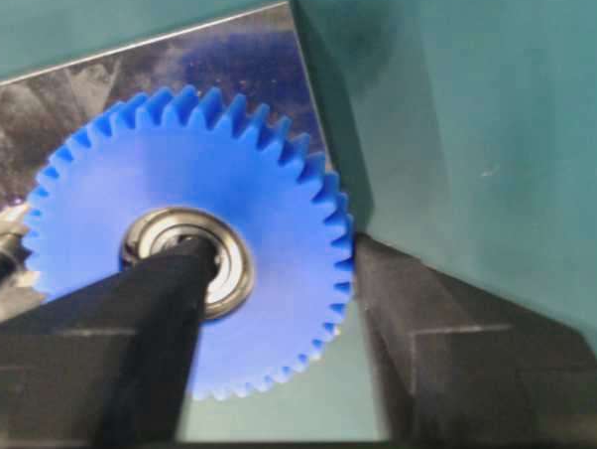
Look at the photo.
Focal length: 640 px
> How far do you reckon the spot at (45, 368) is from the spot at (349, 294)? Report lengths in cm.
9.0
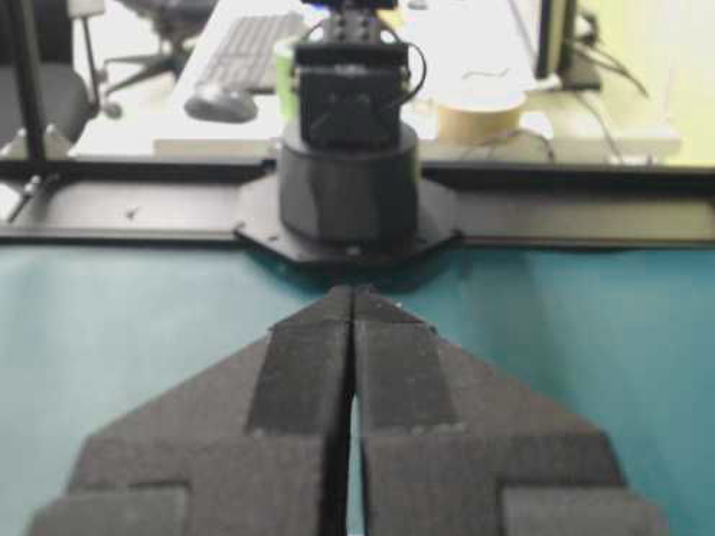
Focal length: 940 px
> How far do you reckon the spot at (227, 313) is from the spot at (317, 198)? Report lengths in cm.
10.2
